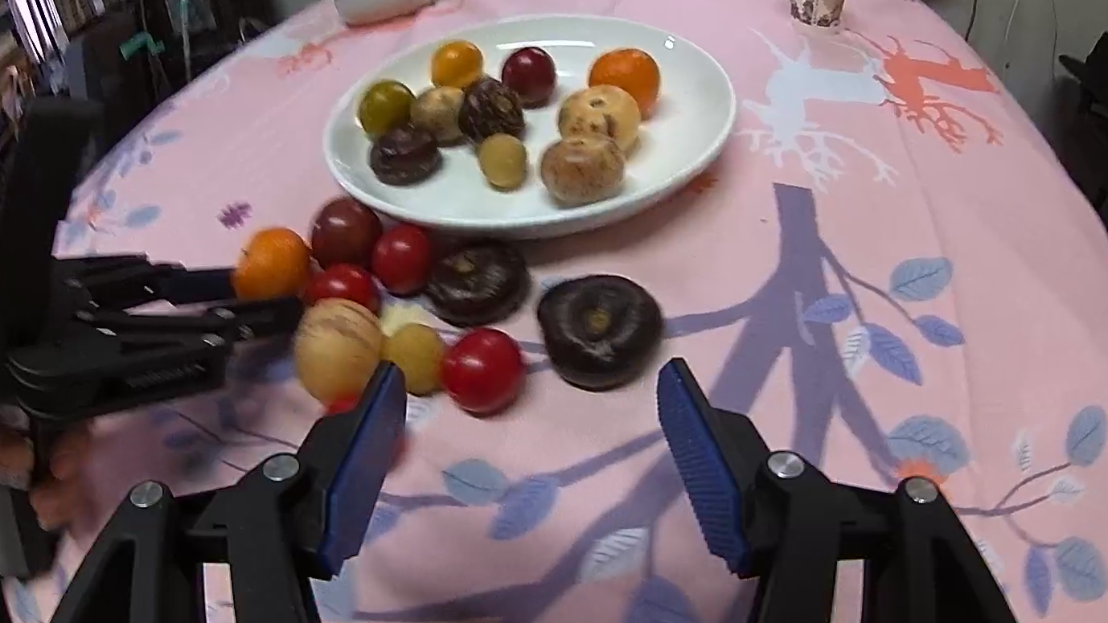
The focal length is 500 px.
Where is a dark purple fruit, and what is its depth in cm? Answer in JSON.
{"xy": [600, 330], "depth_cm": 17.9}
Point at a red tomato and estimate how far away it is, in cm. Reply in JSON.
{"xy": [482, 368], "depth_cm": 17.2}
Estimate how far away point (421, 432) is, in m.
0.18
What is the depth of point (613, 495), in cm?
15.2
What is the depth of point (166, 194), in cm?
32.5
